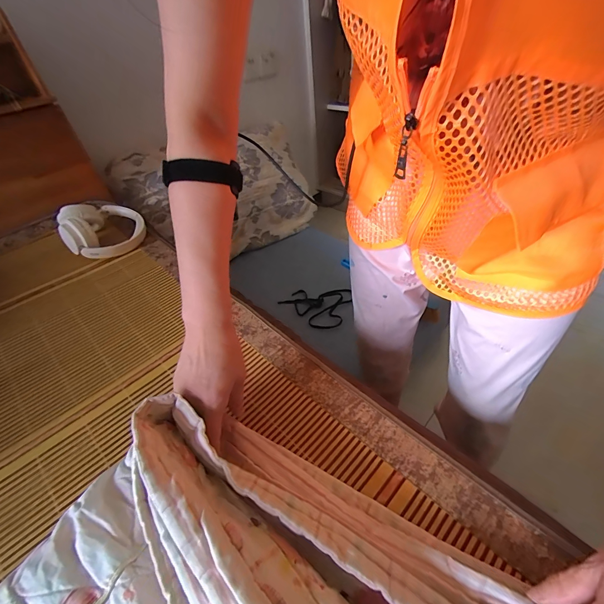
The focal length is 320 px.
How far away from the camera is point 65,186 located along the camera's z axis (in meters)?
0.84

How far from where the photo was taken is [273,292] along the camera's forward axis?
1.35m

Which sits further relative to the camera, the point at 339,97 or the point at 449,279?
the point at 339,97

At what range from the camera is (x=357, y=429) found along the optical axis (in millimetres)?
395

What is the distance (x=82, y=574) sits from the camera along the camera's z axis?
0.26 meters

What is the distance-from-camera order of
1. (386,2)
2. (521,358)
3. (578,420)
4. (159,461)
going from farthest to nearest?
(578,420)
(521,358)
(159,461)
(386,2)

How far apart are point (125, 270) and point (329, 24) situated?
4.629 ft

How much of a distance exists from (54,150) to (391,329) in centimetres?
92.5

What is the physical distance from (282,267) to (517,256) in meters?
1.06

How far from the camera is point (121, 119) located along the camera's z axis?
1.01 meters

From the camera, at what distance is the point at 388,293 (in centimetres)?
52.1

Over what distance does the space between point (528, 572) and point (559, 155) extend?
367mm

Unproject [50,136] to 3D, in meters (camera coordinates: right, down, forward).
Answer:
(-0.626, -0.413, 0.794)

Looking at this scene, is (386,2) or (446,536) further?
(446,536)

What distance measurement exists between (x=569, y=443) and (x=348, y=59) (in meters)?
1.79

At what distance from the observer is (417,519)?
0.33 metres

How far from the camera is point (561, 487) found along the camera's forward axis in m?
1.05

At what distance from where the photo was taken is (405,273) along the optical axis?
0.49 m

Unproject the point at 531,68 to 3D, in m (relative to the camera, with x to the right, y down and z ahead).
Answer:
(0.140, -0.142, 0.195)

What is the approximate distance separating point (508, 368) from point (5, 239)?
1.06 meters

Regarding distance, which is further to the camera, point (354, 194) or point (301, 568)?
point (354, 194)

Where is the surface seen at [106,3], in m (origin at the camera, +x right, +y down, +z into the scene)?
(-0.627, -0.957, 1.021)

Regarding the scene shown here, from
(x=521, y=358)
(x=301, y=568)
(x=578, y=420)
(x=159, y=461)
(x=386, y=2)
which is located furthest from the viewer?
(x=578, y=420)
